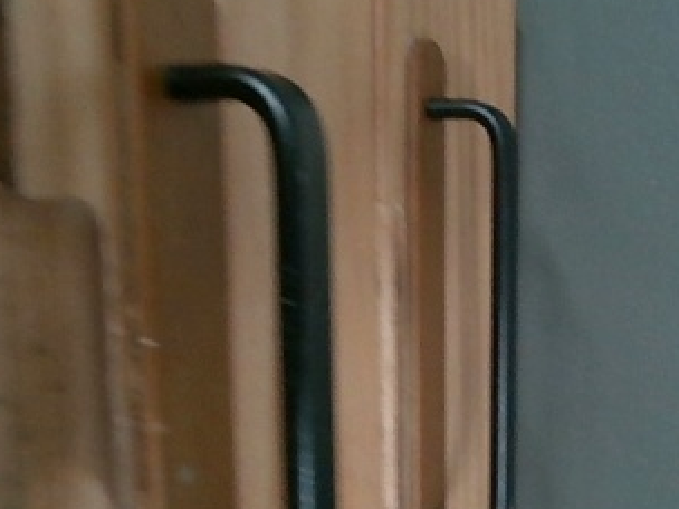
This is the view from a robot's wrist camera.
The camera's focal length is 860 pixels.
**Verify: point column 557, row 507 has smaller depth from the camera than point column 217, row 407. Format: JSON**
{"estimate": false}

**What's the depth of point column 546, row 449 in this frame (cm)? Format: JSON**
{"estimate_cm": 45.1}

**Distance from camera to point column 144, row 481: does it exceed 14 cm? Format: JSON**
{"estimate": true}

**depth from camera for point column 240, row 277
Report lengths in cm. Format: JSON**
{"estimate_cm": 20.4}

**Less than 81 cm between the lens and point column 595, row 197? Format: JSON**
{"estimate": true}

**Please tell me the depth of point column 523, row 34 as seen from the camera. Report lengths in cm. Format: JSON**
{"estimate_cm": 43.4}

